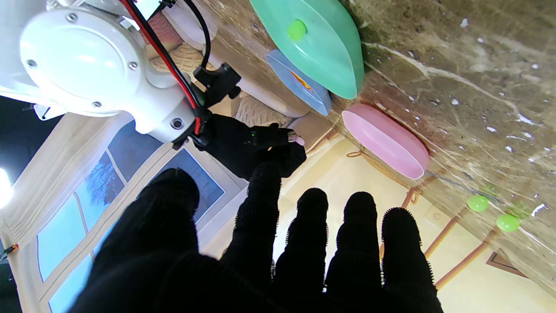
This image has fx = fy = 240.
camera to the spot at (549, 272) distance pls
[A] 305 mm
[B] 1446 mm
[C] 664 mm
[A]
How far does the spot at (531, 142) lie from the point of view of this shot?
[A] 373 mm
[B] 147 mm
[C] 234 mm
[B]
Figure out whether the spot at (461, 192) or the spot at (549, 64) is nearer the camera.
[A] the spot at (461, 192)
[B] the spot at (549, 64)
[B]
Find the difference in distance from the camera, the spot at (290, 143) versus the spot at (144, 103).
[A] 198 mm
[B] 92 mm
[B]
How far do you reckon the spot at (144, 103) is from the spot at (531, 142)?
[A] 297 mm
[B] 169 mm
[A]
Compute the depth of the spot at (256, 14) in camera coordinates.
[A] 146 mm
[B] 215 mm
[C] 318 mm
[C]
